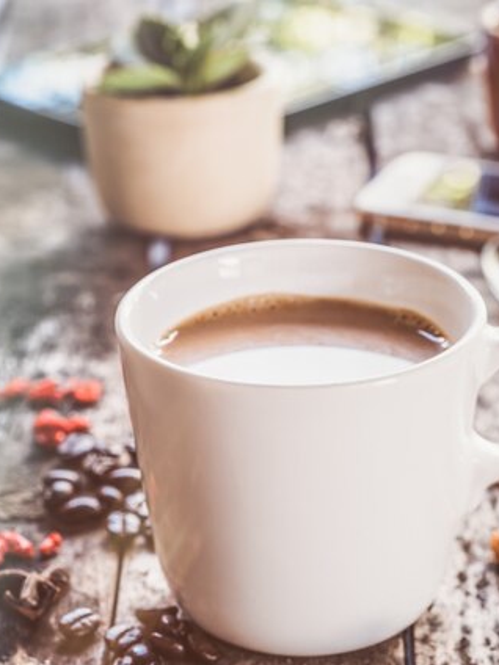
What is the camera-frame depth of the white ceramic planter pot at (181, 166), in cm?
65.8
